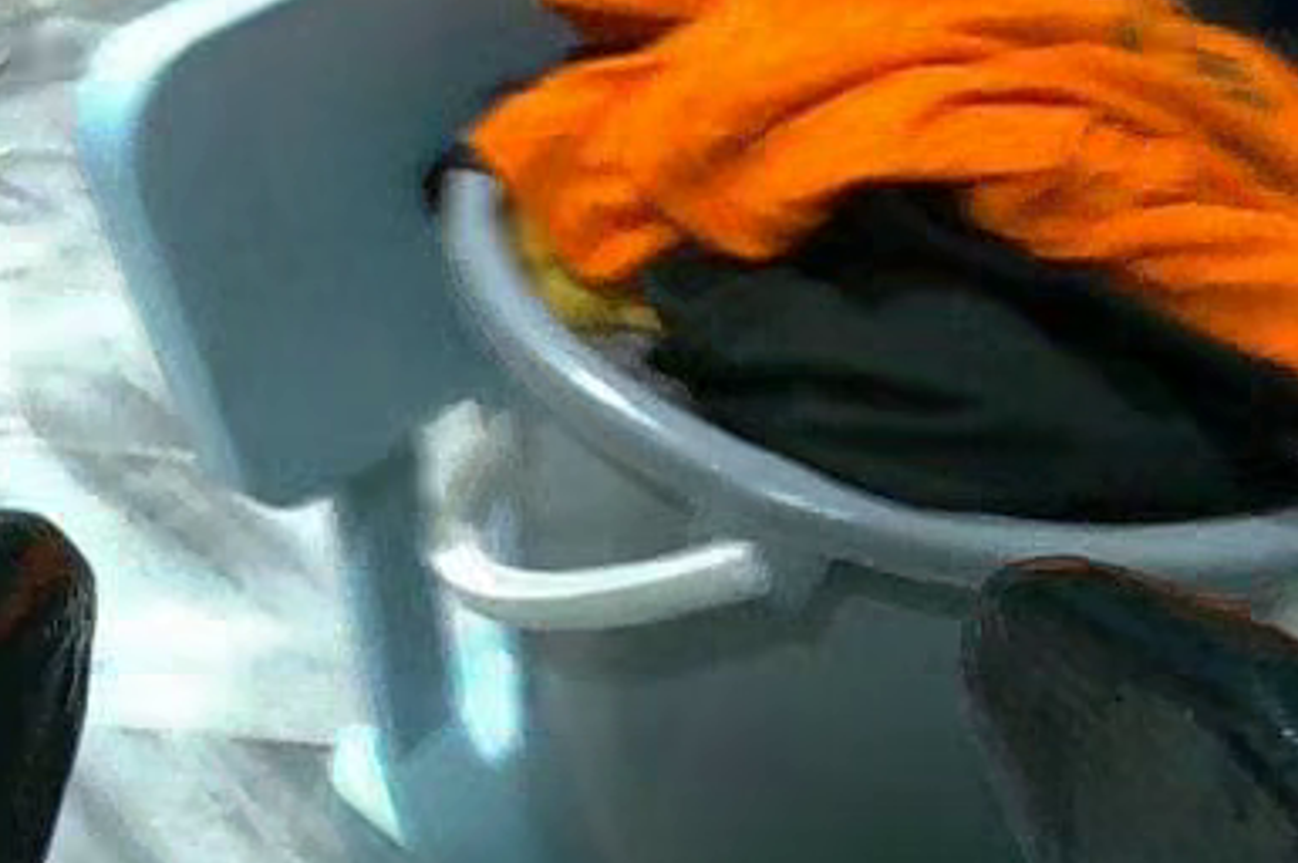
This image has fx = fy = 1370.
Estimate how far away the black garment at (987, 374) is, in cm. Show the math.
Real span ≈ 16.4 cm
Endpoints: (689, 250), (1293, 502)
Apparent span = sqrt((1293 - 689)^2 + (502 - 250)^2) = 654 px
Distance = focal length * real span / apparent span = 1370 * 16.4 / 654 = 34.4 cm
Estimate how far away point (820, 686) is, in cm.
38.9
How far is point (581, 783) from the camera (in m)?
0.524
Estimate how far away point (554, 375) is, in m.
0.367
